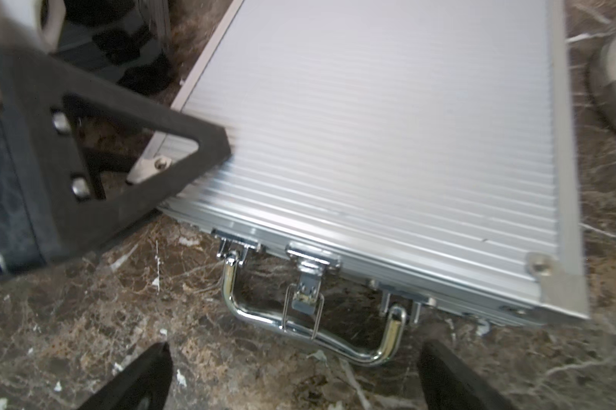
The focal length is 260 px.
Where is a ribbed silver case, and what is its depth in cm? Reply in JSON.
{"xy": [387, 94], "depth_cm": 13.8}
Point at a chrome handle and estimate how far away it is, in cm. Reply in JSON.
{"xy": [274, 321], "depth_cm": 15.4}
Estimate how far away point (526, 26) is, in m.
0.14
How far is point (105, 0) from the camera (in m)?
0.17
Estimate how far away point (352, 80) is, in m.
0.14
